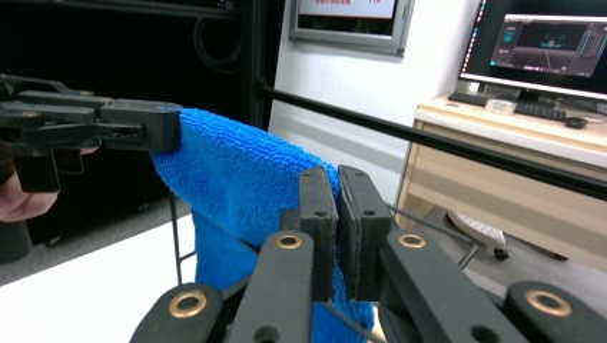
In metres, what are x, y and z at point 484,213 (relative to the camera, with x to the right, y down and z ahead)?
(0.730, 0.172, 1.244)

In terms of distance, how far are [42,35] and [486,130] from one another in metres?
1.52

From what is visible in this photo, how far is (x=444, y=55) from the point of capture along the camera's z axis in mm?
1357

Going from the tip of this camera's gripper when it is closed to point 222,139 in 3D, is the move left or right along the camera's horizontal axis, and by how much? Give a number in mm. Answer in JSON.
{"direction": "left", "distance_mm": 47}

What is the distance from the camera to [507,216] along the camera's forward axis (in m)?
1.19

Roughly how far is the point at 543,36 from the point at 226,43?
134.4cm

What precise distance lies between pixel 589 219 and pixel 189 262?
123.7 centimetres

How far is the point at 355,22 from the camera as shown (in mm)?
1334

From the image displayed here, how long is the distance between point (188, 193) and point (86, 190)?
145.0 cm

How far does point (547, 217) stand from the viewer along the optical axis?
1.10 meters

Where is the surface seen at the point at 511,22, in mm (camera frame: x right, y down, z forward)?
(893, -639, 1320)

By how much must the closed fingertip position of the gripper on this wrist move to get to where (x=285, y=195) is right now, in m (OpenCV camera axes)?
(-0.015, 0.002, -0.004)

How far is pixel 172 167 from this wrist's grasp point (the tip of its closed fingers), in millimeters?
113

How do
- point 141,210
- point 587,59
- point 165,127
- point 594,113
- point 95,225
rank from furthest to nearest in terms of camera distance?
1. point 141,210
2. point 95,225
3. point 594,113
4. point 587,59
5. point 165,127

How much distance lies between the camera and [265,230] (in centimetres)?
11.9

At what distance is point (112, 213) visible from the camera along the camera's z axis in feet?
4.81

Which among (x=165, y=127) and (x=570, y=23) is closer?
(x=165, y=127)

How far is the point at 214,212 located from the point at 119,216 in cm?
165.2

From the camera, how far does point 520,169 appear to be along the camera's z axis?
817mm

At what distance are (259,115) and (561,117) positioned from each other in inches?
49.00

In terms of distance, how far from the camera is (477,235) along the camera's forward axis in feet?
5.19

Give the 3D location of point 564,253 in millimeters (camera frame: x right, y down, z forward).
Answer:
(923, 292, 1088)

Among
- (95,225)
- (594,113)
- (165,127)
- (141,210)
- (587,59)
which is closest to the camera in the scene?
(165,127)

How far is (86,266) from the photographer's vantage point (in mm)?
500

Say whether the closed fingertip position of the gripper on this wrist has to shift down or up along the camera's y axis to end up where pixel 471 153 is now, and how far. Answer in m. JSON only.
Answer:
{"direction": "up", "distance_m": 0.057}

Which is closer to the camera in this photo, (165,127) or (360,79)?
(165,127)

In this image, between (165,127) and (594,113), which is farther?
(594,113)
